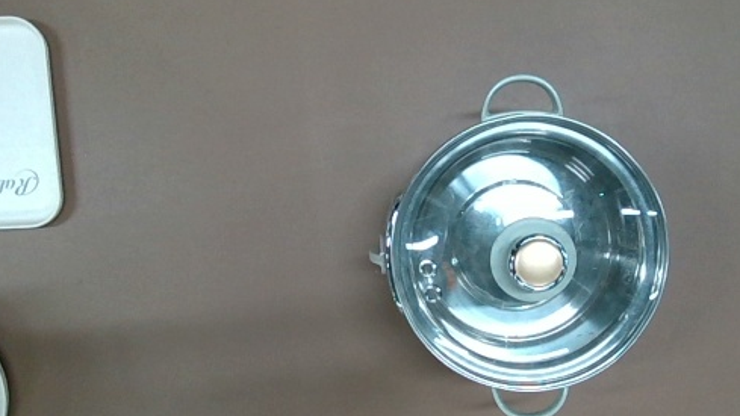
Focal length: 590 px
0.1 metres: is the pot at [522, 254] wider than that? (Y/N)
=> Y
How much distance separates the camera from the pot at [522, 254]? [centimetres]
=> 46.2
